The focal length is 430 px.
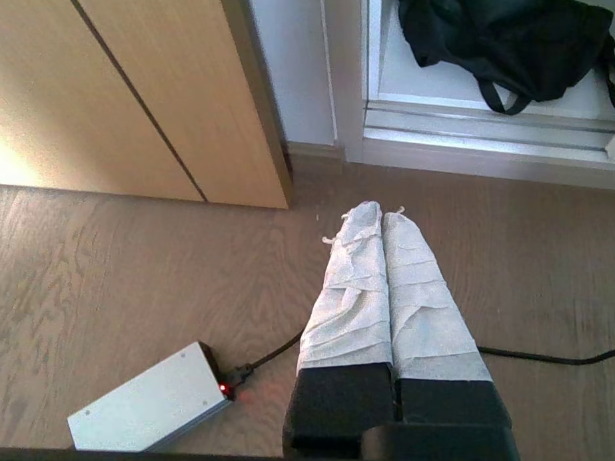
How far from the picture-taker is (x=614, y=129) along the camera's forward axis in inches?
29.05

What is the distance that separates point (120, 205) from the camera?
866 mm

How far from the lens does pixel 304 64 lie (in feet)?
2.079

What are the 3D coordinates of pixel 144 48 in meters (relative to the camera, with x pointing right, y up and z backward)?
(-0.180, 0.202, -0.495)

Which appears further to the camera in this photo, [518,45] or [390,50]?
[390,50]

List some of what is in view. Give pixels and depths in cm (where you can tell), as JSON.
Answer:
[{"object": "beige wooden cabinet", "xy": [109, 92], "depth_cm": 57.5}, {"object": "black cable", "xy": [576, 360]}, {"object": "silver power box", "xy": [150, 404], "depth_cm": 64.4}]

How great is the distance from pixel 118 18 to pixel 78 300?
52.1 centimetres

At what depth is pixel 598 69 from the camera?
2.566ft

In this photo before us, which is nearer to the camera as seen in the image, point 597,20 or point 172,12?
point 172,12

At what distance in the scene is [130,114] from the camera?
0.610 metres

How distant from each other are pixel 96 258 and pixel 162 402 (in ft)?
1.057

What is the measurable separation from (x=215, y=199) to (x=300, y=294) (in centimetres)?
23.8

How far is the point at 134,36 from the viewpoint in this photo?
482 millimetres

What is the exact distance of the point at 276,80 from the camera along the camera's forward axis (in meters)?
0.668

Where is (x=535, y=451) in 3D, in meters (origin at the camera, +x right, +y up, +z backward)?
(0.334, -0.324, -0.601)

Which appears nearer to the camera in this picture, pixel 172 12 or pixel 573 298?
pixel 172 12

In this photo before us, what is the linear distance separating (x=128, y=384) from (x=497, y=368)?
568mm

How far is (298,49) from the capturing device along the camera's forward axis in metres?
0.609
